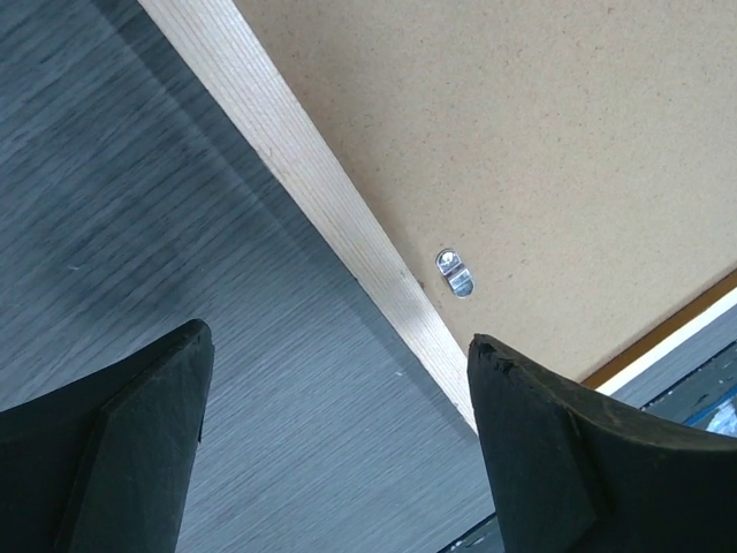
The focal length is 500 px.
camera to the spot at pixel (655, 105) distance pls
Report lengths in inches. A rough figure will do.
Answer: about 7 in
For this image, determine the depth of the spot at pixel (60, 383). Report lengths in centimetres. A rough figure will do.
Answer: about 15 cm
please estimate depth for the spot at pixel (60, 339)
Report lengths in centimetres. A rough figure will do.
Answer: about 14 cm
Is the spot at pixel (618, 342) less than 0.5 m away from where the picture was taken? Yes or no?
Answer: yes
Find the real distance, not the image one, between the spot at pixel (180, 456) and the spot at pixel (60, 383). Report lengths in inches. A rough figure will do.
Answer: about 2 in
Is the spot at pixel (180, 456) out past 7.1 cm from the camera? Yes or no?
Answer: yes
